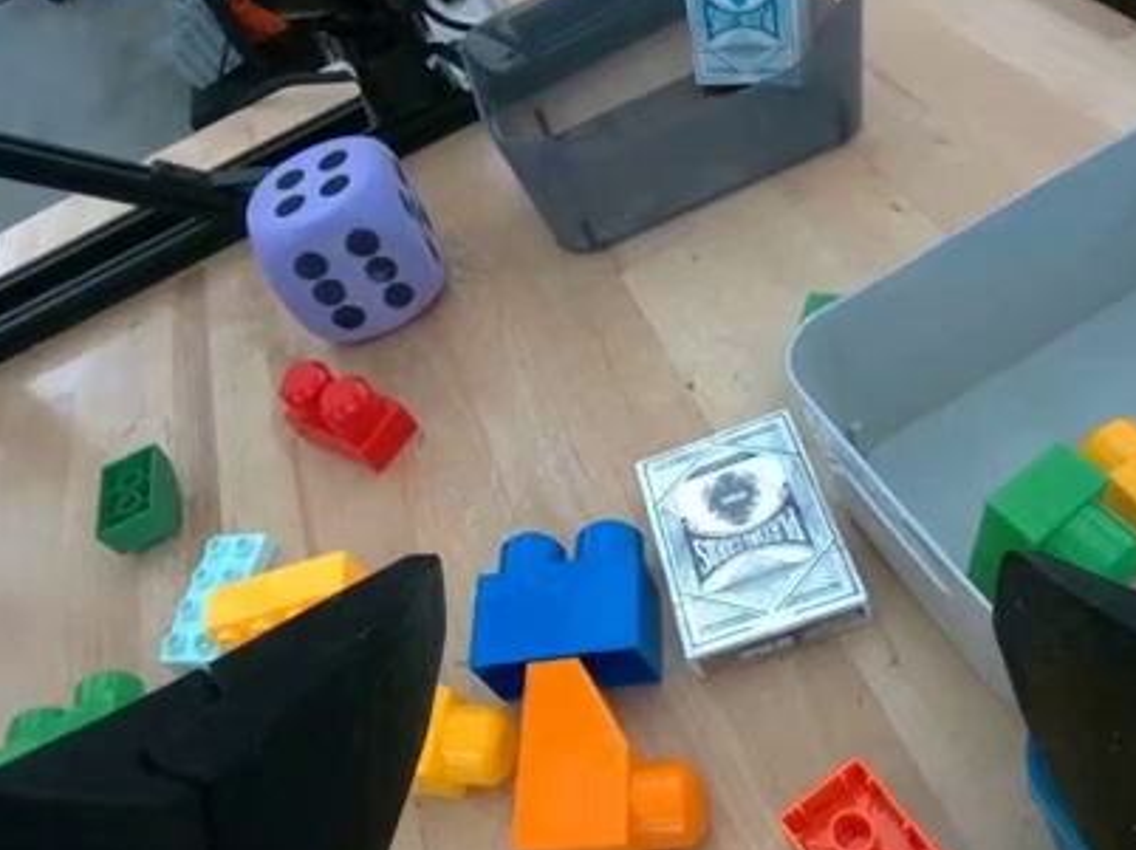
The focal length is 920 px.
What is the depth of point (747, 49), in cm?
51.3
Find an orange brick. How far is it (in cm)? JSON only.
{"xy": [608, 809], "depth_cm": 28.0}
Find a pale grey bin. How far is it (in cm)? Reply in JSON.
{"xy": [1041, 328], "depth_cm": 35.9}
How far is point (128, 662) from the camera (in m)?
0.415
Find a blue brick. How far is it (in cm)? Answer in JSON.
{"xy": [563, 608], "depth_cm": 32.7}
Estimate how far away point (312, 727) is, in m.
0.073
